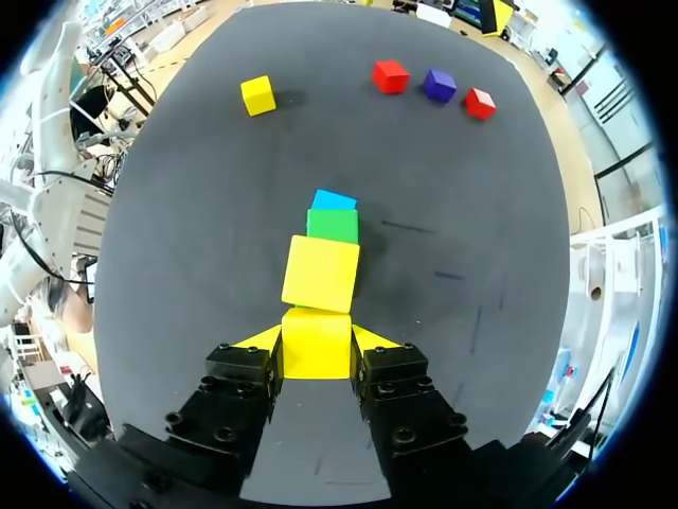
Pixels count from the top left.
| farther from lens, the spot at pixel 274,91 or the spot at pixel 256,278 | The spot at pixel 274,91 |
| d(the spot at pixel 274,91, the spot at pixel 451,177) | 220 millimeters |
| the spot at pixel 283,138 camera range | 203 millimeters |
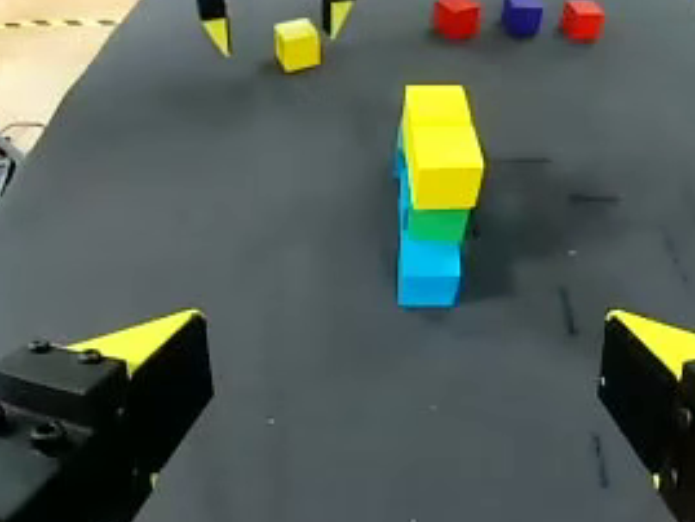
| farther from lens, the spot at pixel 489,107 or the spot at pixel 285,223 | The spot at pixel 489,107 |
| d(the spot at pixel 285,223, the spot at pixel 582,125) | 237 millimeters |
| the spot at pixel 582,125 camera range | 384 millimeters |
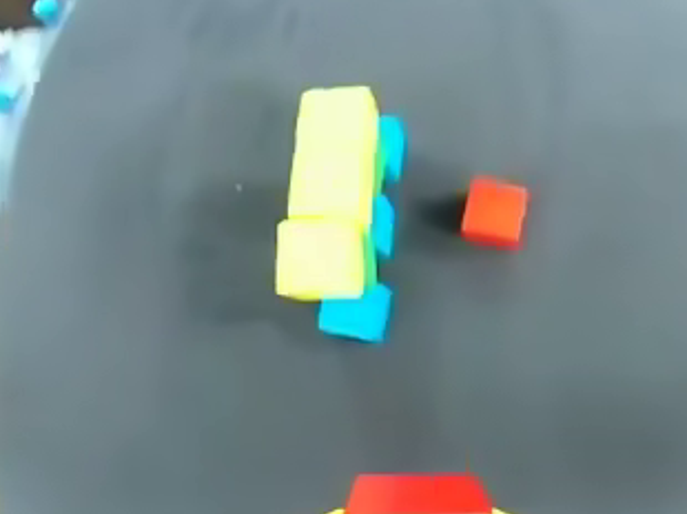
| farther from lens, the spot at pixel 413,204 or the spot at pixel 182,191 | The spot at pixel 182,191 |
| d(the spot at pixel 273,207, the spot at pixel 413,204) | 89 millimeters |
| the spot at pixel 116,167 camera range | 343 millimeters |
